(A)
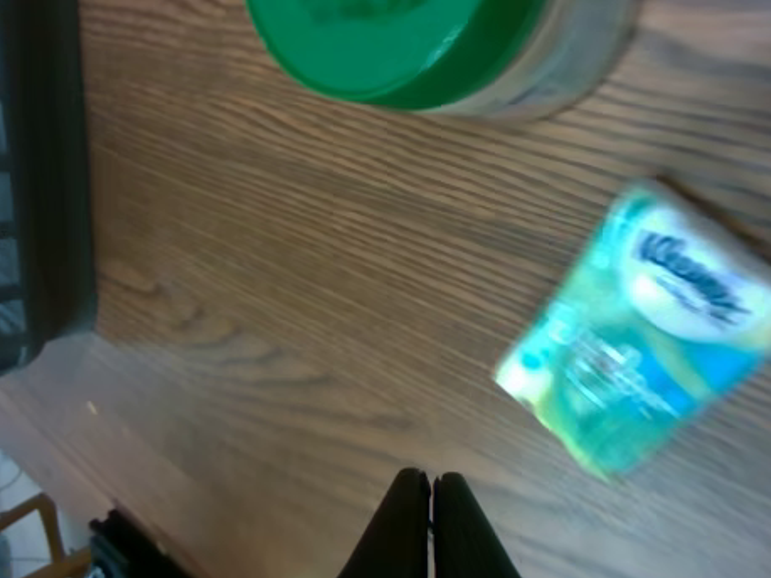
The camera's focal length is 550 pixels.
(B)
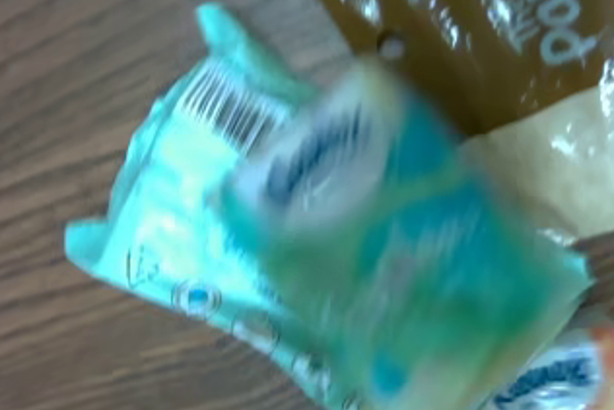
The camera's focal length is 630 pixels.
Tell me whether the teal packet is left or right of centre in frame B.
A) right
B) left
A) right
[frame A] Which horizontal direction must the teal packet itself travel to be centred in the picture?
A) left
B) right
A) left
